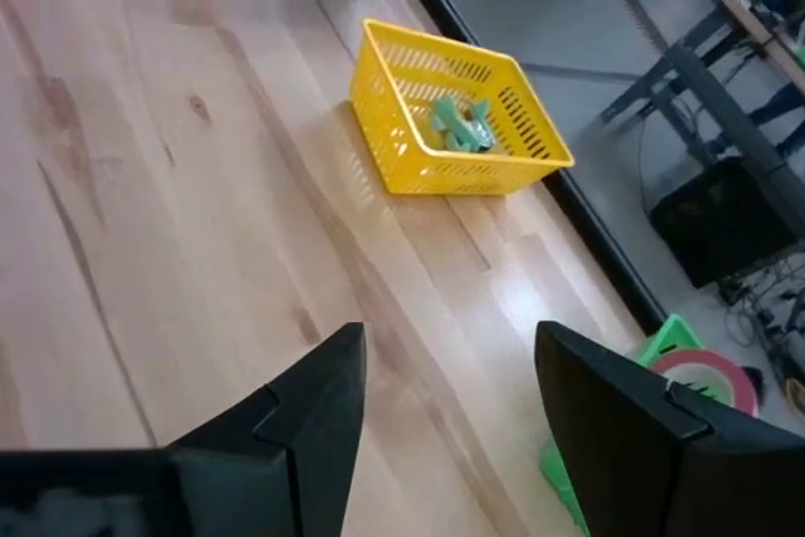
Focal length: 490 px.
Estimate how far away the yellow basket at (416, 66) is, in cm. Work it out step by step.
Physical size ≈ 16.2 cm
Edges: (351, 100), (562, 142)
Size in the image = √((562 - 351)² + (142 - 100)²) = 215 px
Depth = focal length · physical size / size in the image = 490 · 16.2 / 215 = 36.9 cm
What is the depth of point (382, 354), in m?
0.263
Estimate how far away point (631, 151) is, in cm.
303.1
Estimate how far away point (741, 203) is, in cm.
241.7
